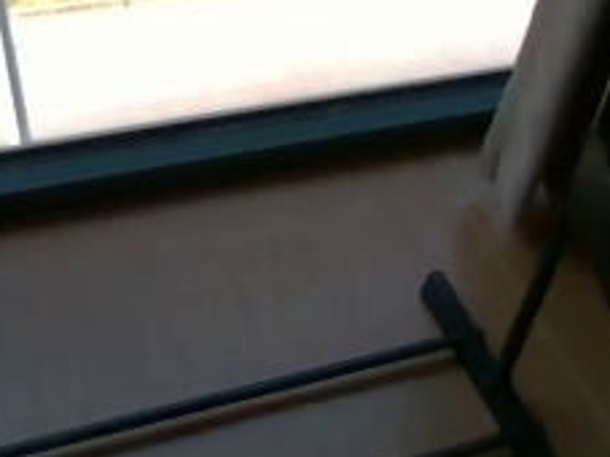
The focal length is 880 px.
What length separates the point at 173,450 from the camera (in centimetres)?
109.6

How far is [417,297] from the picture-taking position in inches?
51.73

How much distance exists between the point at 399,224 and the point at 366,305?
6.98 inches

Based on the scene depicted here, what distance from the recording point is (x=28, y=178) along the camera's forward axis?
4.426 ft

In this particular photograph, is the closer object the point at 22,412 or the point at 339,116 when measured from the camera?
the point at 22,412

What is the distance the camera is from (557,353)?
1271mm

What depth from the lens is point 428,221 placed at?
4.671 ft

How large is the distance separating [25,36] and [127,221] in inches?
13.80

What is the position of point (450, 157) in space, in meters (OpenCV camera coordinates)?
(0.241, -0.122, 1.538)

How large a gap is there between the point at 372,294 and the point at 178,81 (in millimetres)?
524

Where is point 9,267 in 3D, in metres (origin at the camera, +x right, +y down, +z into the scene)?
(-0.441, 0.058, 1.270)

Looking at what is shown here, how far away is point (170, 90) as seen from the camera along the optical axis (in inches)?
60.62

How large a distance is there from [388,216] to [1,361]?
634 millimetres

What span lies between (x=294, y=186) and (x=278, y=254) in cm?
15.0

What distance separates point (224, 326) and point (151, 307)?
10.8 cm

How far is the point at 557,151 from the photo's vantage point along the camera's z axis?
136.3cm

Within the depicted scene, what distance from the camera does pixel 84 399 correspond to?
1.131 m

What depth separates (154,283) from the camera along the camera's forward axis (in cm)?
127.7

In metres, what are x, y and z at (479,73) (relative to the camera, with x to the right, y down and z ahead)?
(0.316, -0.287, 1.669)
